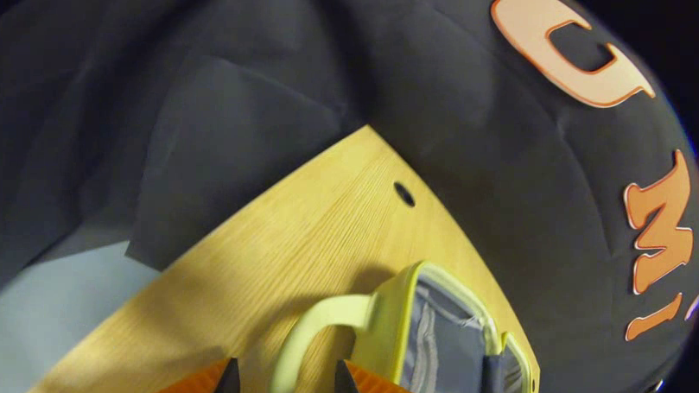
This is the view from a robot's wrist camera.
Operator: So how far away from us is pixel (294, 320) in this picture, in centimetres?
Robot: 17.0
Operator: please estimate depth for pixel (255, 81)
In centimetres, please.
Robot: 51.1
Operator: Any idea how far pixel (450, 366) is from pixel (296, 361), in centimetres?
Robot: 18.6
